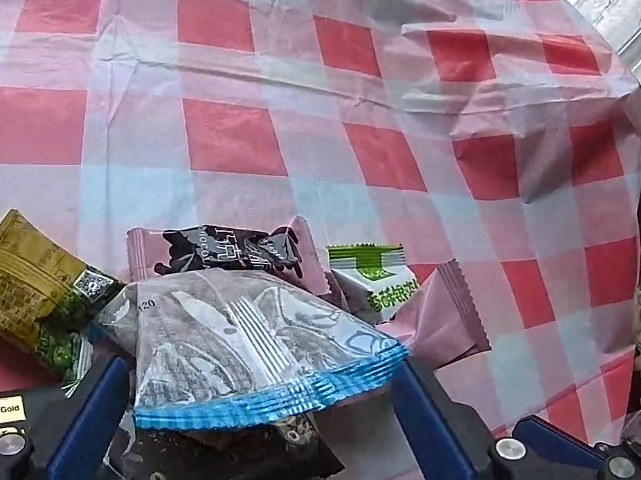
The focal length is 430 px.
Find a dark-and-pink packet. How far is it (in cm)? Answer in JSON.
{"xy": [283, 251], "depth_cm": 18.5}
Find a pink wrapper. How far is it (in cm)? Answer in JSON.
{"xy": [148, 247], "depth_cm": 17.2}
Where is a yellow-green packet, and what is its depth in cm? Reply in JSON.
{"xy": [25, 288], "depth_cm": 13.6}
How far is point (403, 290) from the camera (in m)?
0.196
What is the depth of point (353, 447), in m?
0.175
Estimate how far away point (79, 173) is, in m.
0.190
